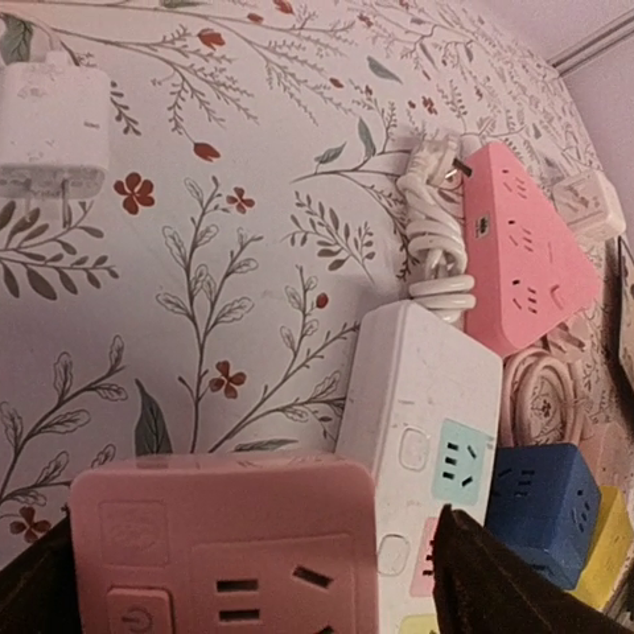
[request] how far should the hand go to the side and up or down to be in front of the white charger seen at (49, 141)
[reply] 6.9 cm left, 8.2 cm up
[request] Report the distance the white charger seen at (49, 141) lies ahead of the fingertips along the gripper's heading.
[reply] Approximately 7.2 cm
